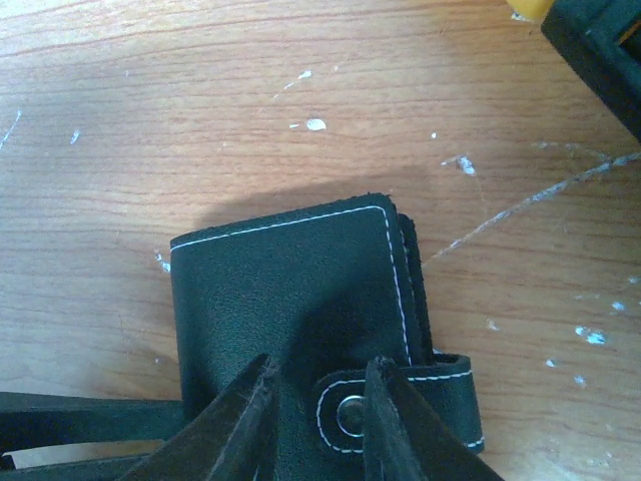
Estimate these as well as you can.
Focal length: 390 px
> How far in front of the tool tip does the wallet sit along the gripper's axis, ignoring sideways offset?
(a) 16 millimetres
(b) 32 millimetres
a
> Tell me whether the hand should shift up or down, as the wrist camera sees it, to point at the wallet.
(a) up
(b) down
a
